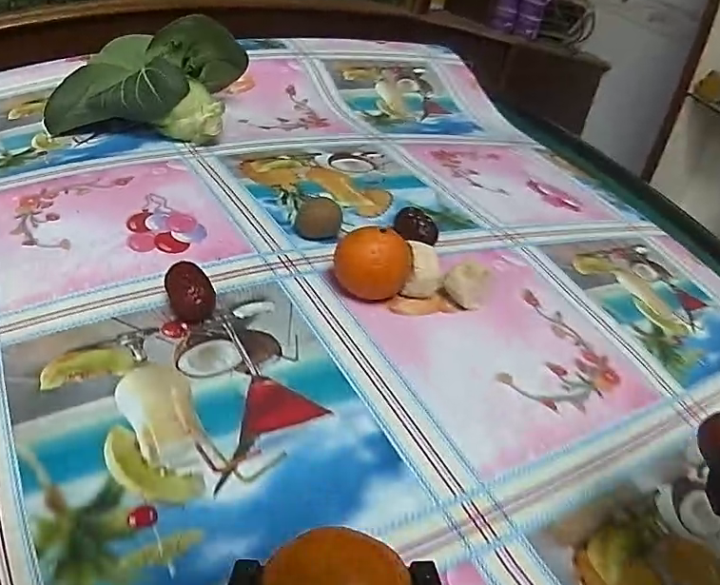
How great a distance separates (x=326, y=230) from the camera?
279 mm

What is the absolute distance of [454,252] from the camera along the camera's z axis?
11.84 inches

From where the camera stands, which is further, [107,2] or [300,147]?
[107,2]

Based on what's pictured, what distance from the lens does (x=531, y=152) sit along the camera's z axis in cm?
48.4

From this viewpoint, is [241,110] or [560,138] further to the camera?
[560,138]

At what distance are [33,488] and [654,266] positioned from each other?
36.4cm

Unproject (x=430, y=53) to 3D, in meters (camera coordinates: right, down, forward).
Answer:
(0.072, -0.248, 0.567)

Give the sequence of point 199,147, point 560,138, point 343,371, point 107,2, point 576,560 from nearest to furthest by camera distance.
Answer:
point 576,560 → point 343,371 → point 199,147 → point 560,138 → point 107,2

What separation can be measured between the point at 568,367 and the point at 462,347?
0.050m

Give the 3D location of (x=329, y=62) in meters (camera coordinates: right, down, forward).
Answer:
(-0.025, -0.207, 0.496)

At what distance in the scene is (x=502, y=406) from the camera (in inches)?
8.41

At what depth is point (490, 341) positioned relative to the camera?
0.246m

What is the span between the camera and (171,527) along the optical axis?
147 millimetres

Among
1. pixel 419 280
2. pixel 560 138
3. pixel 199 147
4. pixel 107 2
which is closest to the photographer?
pixel 419 280

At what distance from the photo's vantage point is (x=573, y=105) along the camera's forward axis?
4.981ft

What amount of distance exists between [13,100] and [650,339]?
1.468 feet

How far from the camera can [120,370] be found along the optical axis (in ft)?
0.629

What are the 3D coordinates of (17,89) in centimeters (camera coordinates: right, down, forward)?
(-25.4, -17.1, 37.8)

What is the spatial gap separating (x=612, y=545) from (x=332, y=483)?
3.79 inches

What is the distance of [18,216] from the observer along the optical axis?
267 millimetres

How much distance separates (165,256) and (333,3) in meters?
1.133

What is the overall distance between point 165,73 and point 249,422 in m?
0.255
